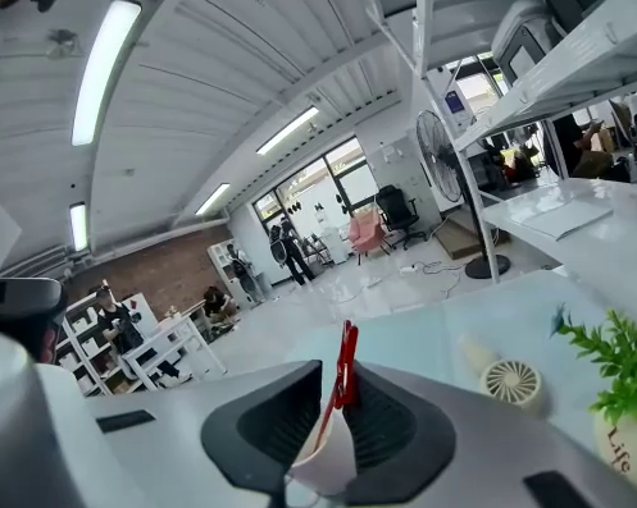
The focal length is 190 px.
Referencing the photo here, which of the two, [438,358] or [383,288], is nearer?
[438,358]

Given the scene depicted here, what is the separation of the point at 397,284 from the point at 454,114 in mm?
3679

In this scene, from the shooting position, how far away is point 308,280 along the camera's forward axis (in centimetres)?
412.3

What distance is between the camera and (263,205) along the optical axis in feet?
15.62

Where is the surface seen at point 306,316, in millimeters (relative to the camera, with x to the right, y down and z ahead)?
(-160, 828, 2476)

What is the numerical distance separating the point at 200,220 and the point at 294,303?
3479 millimetres

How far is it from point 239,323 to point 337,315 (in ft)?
8.06

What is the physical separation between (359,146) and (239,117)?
251.6 centimetres

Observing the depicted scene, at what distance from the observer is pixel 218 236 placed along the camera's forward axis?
5095 millimetres

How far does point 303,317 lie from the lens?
2.49m

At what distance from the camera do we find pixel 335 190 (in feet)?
14.09

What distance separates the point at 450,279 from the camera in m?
1.58

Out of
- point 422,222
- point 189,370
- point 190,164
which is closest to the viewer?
point 189,370

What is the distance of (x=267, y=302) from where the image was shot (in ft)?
13.45

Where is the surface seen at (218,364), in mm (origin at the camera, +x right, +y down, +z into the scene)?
(-1181, 1249, 1931)

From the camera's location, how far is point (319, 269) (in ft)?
14.48

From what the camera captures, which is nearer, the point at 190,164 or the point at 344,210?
the point at 190,164

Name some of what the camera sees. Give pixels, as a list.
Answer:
- stick (346, 358)
- cup (322, 454)
